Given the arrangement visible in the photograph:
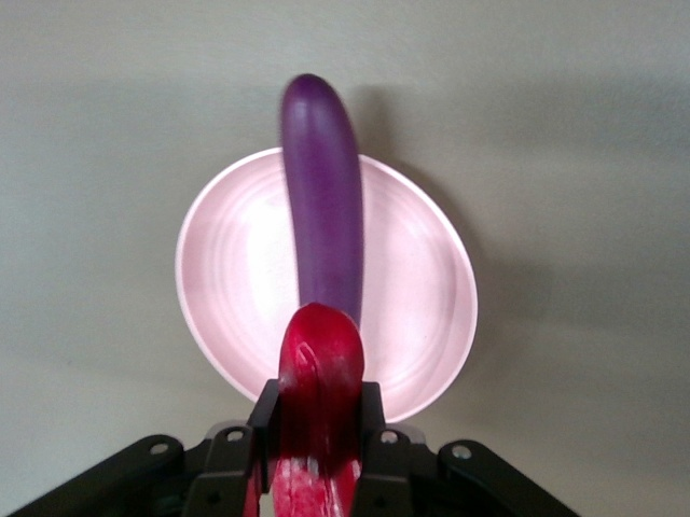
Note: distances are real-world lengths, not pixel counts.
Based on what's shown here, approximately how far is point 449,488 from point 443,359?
6.52 inches

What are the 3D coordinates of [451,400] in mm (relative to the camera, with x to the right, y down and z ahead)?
(74, 98, 299)

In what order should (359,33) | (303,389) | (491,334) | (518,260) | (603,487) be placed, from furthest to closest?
(603,487), (491,334), (518,260), (359,33), (303,389)

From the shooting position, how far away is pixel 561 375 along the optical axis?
0.27m

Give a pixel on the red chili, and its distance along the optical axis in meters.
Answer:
(320,367), 0.130 meters

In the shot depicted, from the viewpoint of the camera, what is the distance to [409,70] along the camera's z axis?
0.23 m

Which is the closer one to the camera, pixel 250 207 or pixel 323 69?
pixel 323 69

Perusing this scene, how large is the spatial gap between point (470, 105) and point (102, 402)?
410mm

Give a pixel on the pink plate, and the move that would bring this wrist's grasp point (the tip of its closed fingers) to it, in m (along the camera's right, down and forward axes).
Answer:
(421, 303), offset (0.057, -0.037, 0.103)

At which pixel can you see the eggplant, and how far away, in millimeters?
(323, 215), 208 millimeters

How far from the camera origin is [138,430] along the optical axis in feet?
1.31

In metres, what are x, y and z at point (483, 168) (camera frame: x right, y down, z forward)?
(0.077, -0.054, 0.238)

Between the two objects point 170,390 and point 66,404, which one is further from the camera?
point 66,404

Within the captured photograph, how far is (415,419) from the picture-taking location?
1.029 ft

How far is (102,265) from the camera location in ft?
1.10

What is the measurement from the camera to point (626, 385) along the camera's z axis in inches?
10.37

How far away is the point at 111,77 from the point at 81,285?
6.87 inches

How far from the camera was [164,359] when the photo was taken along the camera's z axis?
0.36 m

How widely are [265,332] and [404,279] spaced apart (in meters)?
0.11

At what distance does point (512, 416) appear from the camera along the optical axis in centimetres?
29.2
